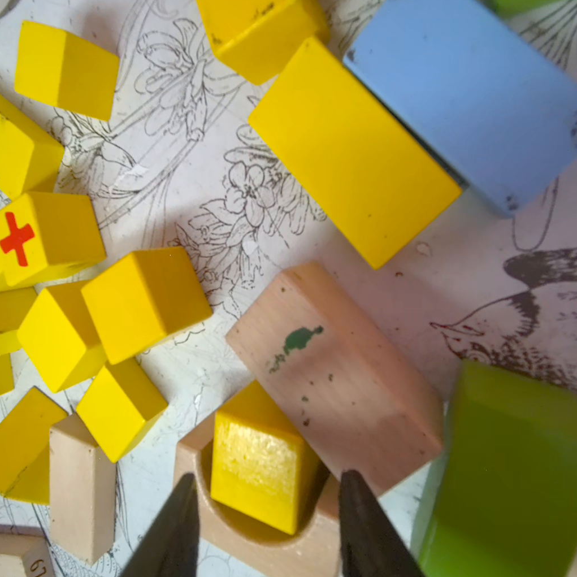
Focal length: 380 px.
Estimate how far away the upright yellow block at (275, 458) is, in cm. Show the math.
Actual size: about 3.5 cm
Opposite edges: (215, 431), (317, 478)
Apparent size = sqrt((317 - 215)^2 + (478 - 431)^2) = 112 px
Depth = focal length * actual size / apparent size = 380 * 3.5 / 112 = 11.9 cm
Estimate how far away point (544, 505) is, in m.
0.08
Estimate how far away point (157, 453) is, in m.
0.17
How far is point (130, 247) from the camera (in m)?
0.17
